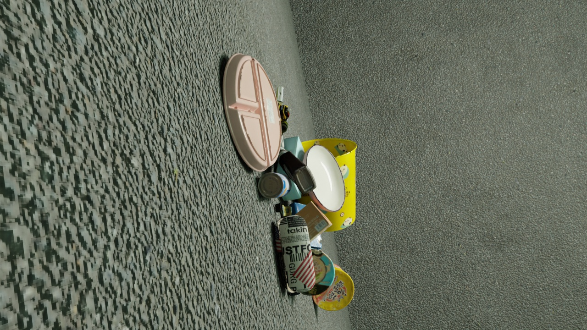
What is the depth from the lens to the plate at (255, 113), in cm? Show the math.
Edge pixels: (238, 53), (264, 170)
True size across the line of sight ~ 23.1 cm
Apparent size = sqrt((264 - 238)**2 + (170 - 53)**2) = 120 px
Focal length ~ 420 px
Distance = focal length * true size / apparent size = 420 * 23.1 / 120 = 80.8 cm
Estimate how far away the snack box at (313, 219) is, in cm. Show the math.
Edge pixels: (301, 208), (322, 233)
True size across the line of sight ~ 8.4 cm
Apparent size = sqrt((322 - 301)**2 + (233 - 208)**2) = 33 px
Distance = focal length * true size / apparent size = 420 * 8.4 / 33 = 106.9 cm
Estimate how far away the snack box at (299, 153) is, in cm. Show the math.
Edge pixels: (290, 137), (288, 200)
True size across the line of sight ~ 16.9 cm
Apparent size = sqrt((290 - 288)**2 + (200 - 137)**2) = 63 px
Distance = focal length * true size / apparent size = 420 * 16.9 / 63 = 112.7 cm
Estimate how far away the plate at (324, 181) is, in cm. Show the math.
Edge pixels: (319, 145), (330, 212)
True size across the line of sight ~ 18.7 cm
Apparent size = sqrt((330 - 319)**2 + (212 - 145)**2) = 68 px
Distance = focal length * true size / apparent size = 420 * 18.7 / 68 = 115.5 cm
